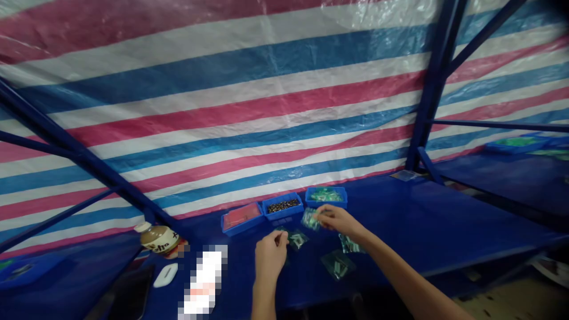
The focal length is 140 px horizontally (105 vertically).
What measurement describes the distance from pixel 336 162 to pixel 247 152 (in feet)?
1.320

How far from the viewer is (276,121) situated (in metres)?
0.463

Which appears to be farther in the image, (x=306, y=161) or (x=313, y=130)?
(x=306, y=161)

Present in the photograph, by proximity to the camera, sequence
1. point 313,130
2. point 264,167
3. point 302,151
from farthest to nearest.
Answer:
point 264,167 > point 302,151 > point 313,130

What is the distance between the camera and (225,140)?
527mm

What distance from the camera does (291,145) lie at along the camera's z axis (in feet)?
1.802

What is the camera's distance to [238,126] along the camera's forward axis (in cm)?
47.1

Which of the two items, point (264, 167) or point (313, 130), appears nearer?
point (313, 130)

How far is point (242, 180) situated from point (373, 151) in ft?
2.017

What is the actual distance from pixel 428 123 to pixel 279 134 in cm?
56.8

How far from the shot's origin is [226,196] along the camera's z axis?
651 mm

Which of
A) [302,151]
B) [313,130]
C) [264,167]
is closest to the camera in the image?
[313,130]

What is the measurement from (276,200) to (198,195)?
0.360 m

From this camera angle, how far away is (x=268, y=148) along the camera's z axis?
56.1 centimetres

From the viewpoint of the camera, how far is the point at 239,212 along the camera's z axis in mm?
531

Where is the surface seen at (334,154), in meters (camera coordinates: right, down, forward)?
(0.228, -0.039, 0.633)

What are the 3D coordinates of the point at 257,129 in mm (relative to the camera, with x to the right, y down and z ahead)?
(-90, -146, 482)

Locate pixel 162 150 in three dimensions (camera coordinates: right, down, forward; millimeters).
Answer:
(-434, -51, 500)

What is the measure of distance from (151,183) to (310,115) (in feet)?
2.277

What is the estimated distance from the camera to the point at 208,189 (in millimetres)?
629

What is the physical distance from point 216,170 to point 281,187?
1.001ft

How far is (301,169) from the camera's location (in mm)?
659

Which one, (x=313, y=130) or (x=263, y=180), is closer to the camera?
(x=313, y=130)
